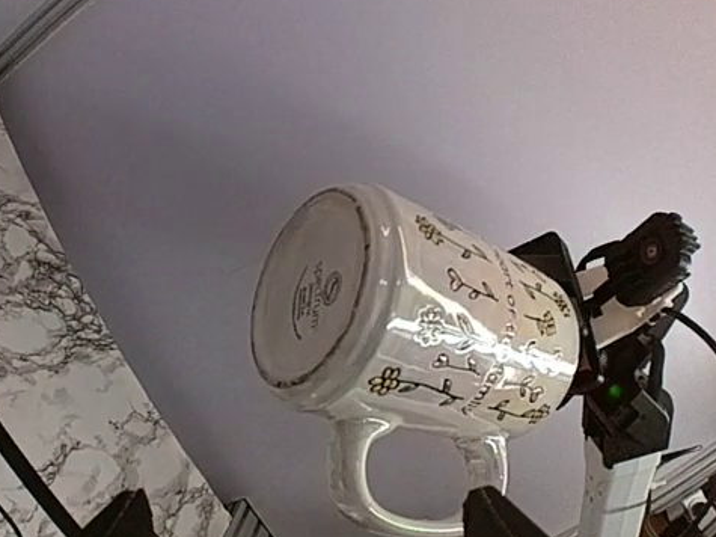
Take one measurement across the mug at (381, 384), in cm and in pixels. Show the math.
Real span: about 9.5 cm
Opposite edges: (330, 476), (469, 232)
Span in pixels = sqrt((469 - 330)^2 + (476 - 232)^2) = 281 px
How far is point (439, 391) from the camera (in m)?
0.15
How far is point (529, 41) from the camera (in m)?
0.53
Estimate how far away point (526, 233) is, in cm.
55.9
